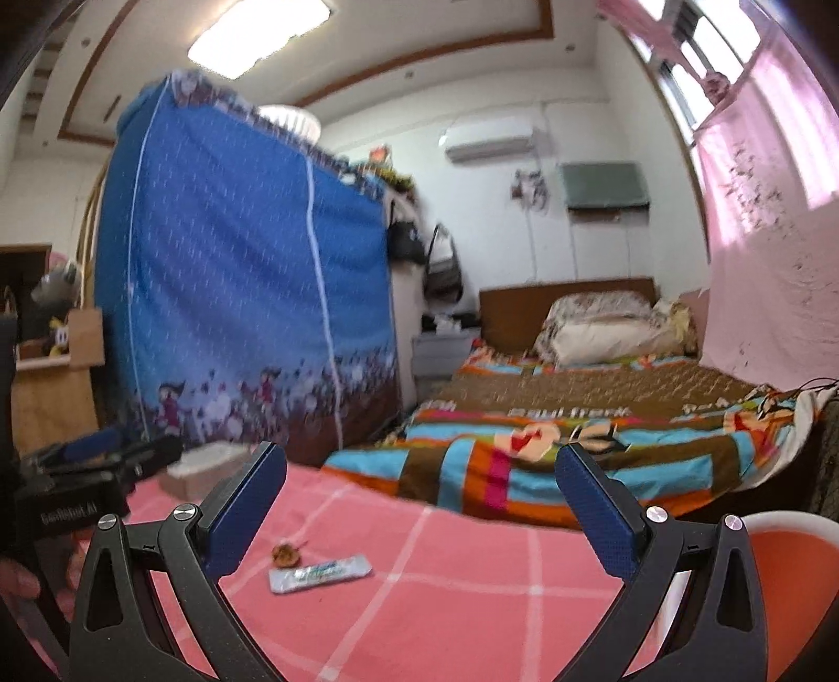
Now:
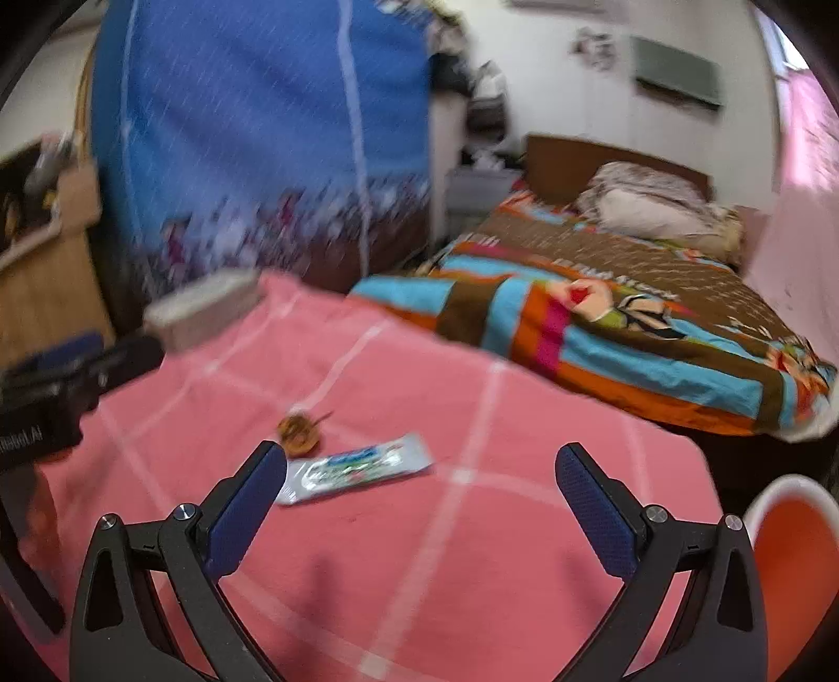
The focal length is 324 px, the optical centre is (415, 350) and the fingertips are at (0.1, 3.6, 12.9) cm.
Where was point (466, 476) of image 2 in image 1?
[395, 576]
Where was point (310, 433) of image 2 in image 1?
[293, 554]
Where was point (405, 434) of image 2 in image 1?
[355, 554]
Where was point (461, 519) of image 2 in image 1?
[389, 599]
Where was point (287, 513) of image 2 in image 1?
[278, 598]
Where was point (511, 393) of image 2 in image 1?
[433, 526]
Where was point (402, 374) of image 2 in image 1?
[356, 521]
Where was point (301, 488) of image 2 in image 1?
[287, 584]
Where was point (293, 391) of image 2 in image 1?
[281, 531]
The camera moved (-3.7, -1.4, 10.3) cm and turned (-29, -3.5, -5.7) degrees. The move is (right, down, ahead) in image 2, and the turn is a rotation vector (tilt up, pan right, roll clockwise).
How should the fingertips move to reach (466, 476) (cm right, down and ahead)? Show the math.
Same point in image 1: (395, 576)
Lens distortion: too large to triangulate
Depth ≈ 15.3 cm
Right of the camera ≈ 2.6 cm
Down from the camera ≈ 6.3 cm
Offset = (right, down, depth) - fingertips = (2.6, 6.3, 15.3) - (0.1, 3.6, 12.9) = (2.5, 2.7, 2.4) cm
If I closed now, would that point be between the fingertips? no
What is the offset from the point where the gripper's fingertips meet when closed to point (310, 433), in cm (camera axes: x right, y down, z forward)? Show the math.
Same point in image 1: (293, 554)
Lens distortion: too large to triangulate
Depth ≈ 16.8 cm
Right of the camera ≈ -5.8 cm
Down from the camera ≈ 4.6 cm
Offset = (right, down, depth) - fingertips = (-5.8, 4.6, 16.8) - (0.1, 3.6, 12.9) = (-5.9, 1.0, 3.9) cm
If I closed now, would that point be between the fingertips? no
